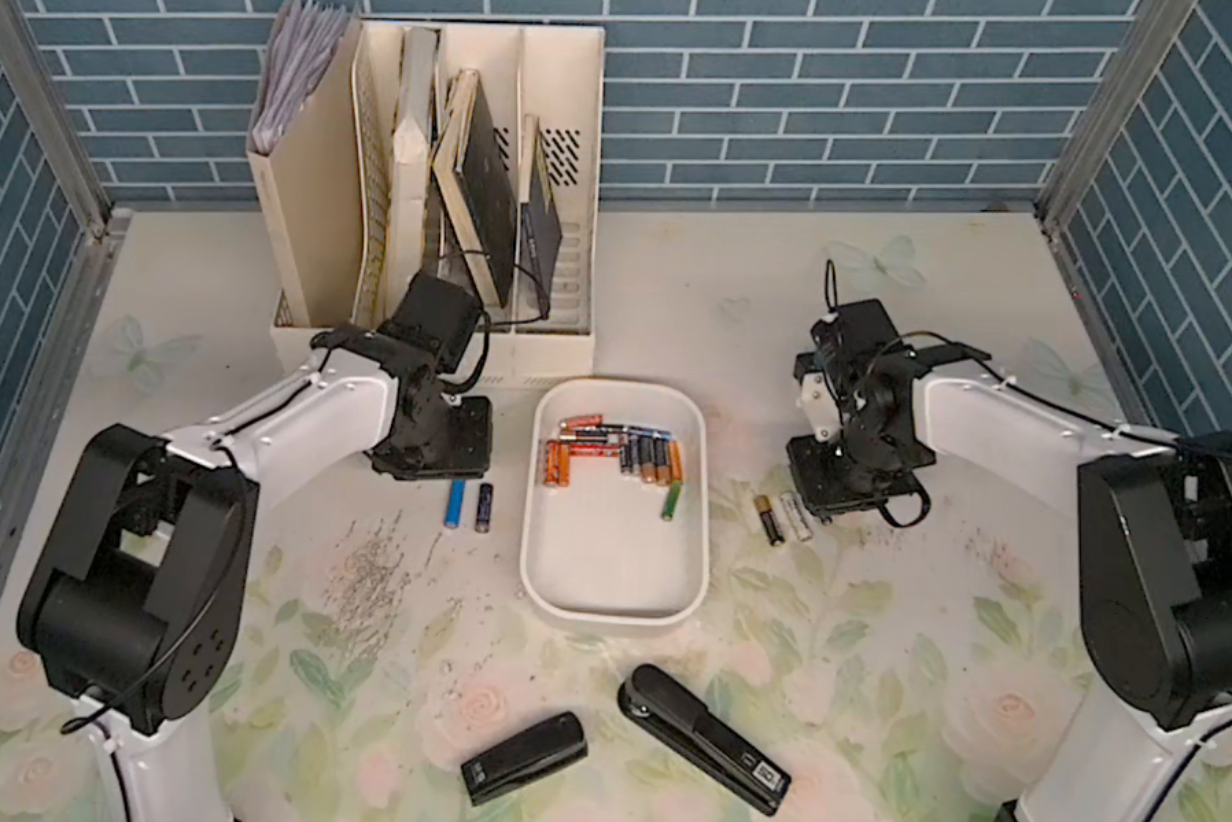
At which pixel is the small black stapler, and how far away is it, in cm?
(516, 762), 79.5 cm
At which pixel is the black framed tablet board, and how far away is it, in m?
(472, 140), 0.995 m
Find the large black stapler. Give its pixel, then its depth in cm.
(709, 741), 80.8 cm
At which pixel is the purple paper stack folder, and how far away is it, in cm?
(306, 40), 95.8 cm
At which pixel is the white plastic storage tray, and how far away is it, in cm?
(622, 561), 94.6 cm
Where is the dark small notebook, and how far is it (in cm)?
(543, 225), 116.9 cm
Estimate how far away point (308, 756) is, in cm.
83.6
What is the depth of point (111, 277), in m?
1.178
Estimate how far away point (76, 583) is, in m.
0.504
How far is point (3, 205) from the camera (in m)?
1.074
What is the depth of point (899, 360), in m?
0.729
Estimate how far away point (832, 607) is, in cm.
91.9
